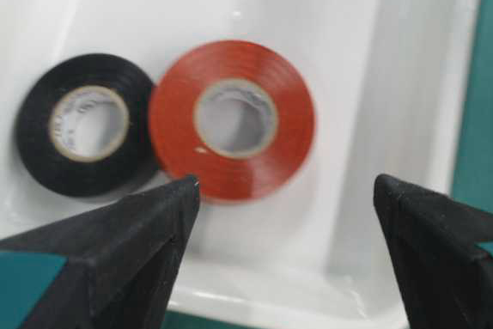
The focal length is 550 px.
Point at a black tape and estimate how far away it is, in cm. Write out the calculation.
Position in the image: (67, 176)
Endpoints: (83, 56), (86, 196)
Size in pixels = √((86 - 83)² + (196 - 56)²) = 140 px
Actual size ≈ 6.6 cm
Depth = focal length · actual size / size in pixels = 550 · 6.6 / 140 = 25.9 cm
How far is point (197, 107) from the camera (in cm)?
23.7
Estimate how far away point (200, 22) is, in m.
0.28
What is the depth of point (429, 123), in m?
0.23
